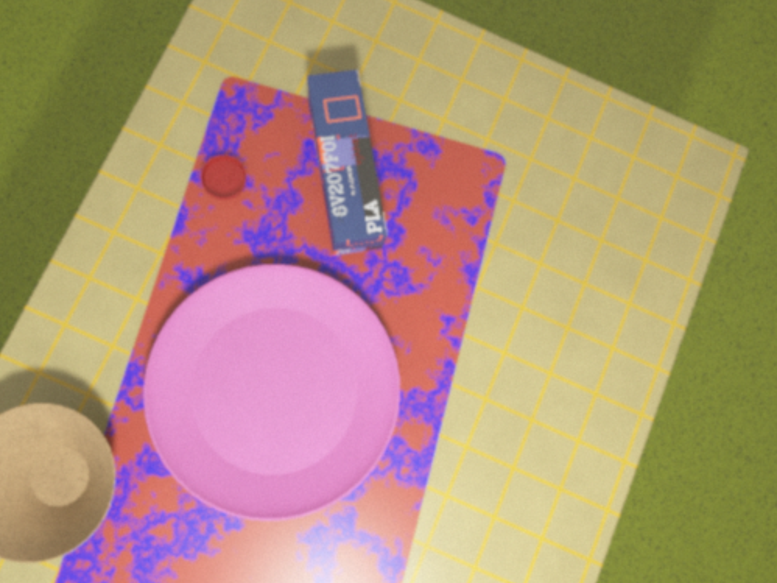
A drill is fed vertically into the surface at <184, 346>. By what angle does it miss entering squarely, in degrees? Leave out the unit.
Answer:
25
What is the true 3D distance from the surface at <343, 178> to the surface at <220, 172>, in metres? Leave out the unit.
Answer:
0.148
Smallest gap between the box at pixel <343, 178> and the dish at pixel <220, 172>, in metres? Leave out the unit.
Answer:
0.080
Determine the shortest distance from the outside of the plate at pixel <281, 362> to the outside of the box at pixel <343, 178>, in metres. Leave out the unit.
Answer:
0.029
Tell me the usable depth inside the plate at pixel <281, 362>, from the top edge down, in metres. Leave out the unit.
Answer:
0.023
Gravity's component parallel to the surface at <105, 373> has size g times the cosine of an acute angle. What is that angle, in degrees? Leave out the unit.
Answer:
90
